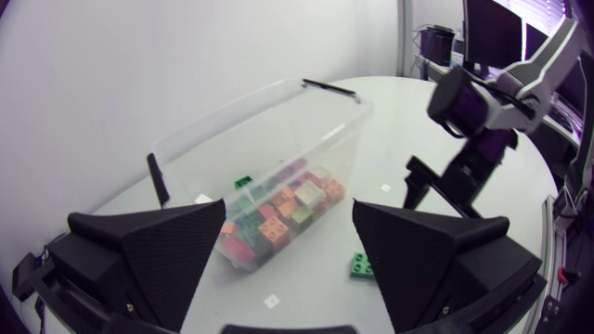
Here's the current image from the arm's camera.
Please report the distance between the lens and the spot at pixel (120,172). 17.3 in
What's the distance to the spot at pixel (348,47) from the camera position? 33.9 in
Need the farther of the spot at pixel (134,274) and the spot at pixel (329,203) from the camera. the spot at pixel (329,203)
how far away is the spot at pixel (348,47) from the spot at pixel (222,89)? 24.7 in
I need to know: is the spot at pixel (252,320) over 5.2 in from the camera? yes
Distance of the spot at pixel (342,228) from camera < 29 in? yes
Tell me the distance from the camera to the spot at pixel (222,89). 22.5 in
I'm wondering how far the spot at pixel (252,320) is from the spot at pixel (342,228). 7.8 in
